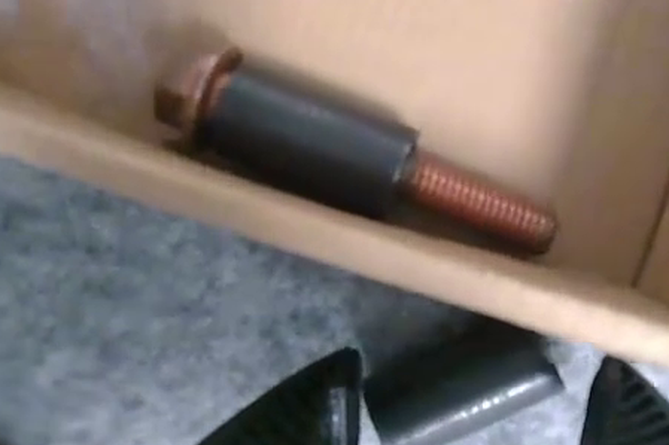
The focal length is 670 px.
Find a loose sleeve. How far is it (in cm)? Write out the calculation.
Pixel: (437, 411)
Endpoints: (373, 421), (544, 344)
Span in pixels = √((544 − 373)² + (421 − 344)²) = 188 px
Actual span ≈ 3.6 cm
Distance = focal length × actual span ÷ span in pixels = 670 × 3.6 ÷ 188 = 12.8 cm
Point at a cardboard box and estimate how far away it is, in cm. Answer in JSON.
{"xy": [437, 8], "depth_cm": 13.2}
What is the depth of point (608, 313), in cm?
8.5
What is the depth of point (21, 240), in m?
0.140
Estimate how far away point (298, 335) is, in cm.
13.8
